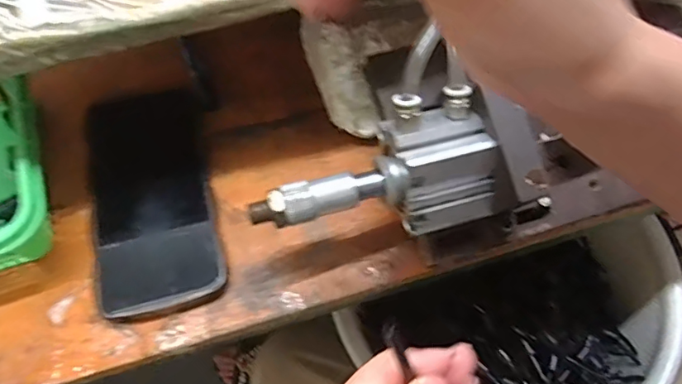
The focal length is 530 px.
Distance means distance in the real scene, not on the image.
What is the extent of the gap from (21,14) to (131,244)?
15.0 centimetres

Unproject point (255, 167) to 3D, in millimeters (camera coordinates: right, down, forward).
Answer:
(-62, -18, 386)

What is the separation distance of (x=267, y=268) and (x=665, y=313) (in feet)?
1.377

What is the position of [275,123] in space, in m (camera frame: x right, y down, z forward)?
(-0.050, -0.053, 0.407)

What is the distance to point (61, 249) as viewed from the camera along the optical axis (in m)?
0.352

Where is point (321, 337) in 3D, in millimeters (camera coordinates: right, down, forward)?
(-20, 150, 555)

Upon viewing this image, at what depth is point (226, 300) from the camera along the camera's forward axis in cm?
34.2

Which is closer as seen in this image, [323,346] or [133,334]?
[133,334]

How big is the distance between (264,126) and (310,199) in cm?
13.1

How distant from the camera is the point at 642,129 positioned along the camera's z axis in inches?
6.52

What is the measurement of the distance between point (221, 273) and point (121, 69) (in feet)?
0.652

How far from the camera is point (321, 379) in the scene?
529 mm

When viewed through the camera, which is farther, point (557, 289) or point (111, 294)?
point (557, 289)

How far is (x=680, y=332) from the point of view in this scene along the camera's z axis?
19.45 inches

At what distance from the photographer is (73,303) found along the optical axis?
33.6cm

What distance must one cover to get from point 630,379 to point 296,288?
0.368 metres

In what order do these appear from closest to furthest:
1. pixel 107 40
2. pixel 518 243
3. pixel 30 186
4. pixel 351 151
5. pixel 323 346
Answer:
pixel 107 40 < pixel 30 186 < pixel 518 243 < pixel 351 151 < pixel 323 346

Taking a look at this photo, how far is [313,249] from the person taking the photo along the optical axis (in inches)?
14.24

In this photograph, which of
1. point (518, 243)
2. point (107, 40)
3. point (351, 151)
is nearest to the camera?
point (107, 40)

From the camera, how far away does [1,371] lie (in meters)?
0.319

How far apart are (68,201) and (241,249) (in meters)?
0.125

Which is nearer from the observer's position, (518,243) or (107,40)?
(107,40)

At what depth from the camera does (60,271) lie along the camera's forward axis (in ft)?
1.134
